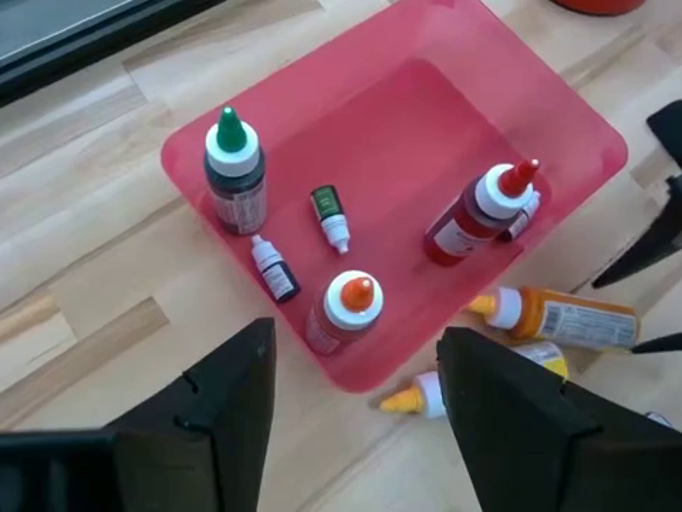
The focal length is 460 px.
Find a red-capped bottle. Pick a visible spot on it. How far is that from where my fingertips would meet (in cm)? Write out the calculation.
Where the fingertips would meet: at (363, 340), depth: about 11.0 cm
Red-capped bottle: at (475, 221), depth: about 25.9 cm
Forward = object depth - fingertip depth = 25.9 - 11.0 = 14.9 cm
Right of the fingertips: about 7.7 cm
Down from the fingertips: about -4.1 cm
Straight-line distance = sqrt(forward^2 + right^2 + down^2) = sqrt(14.9^2 + 7.7^2 + (-4.1)^2) = 17.3 cm
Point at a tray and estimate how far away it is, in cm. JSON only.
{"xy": [573, 135], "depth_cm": 32.9}
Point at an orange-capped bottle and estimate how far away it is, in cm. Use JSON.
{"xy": [345, 307], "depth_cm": 22.0}
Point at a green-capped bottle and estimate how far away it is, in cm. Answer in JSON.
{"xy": [235, 169], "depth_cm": 23.8}
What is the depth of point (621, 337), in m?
0.30
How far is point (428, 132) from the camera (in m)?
0.37
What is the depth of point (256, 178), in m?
0.25
